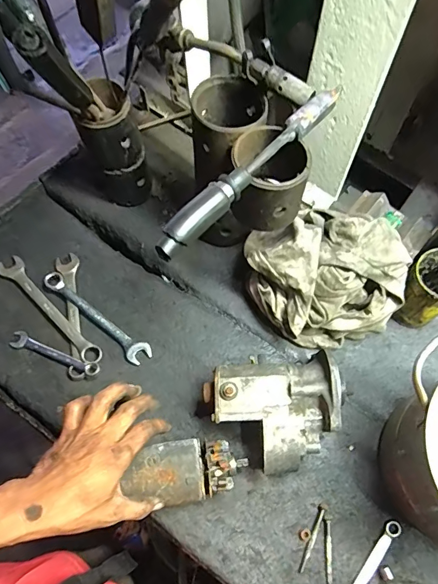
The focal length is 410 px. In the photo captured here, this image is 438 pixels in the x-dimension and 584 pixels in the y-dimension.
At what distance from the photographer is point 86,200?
73.5cm

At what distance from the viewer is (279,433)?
476 mm

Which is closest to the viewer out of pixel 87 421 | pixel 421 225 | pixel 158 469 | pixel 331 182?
pixel 87 421

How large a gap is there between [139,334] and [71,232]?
212 mm

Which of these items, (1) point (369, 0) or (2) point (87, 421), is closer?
(2) point (87, 421)

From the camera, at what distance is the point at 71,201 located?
737 mm

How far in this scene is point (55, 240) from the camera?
703 mm

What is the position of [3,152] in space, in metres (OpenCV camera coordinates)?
(-1.111, -0.700, 2.356)

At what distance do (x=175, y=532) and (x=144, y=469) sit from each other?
0.107 metres

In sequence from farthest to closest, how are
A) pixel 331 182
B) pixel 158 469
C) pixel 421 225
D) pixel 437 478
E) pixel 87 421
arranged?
pixel 331 182
pixel 421 225
pixel 437 478
pixel 158 469
pixel 87 421

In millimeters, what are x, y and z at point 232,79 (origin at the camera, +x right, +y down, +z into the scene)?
(20, -251, 533)

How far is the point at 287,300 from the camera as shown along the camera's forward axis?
563 mm

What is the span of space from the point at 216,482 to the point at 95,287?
0.355 meters

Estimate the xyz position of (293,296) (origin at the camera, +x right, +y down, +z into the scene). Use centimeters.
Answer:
(10.4, 1.1, 55.1)

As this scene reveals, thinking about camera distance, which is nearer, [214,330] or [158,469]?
[158,469]

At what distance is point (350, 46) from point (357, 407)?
0.549 metres

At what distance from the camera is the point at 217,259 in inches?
26.98

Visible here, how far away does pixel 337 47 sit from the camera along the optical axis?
2.241 ft

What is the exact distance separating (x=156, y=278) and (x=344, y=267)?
12.02 inches

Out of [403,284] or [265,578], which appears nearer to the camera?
[265,578]

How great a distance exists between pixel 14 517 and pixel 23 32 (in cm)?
40.4

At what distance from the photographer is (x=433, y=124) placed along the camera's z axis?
2029 millimetres

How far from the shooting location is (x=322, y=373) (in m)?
0.500
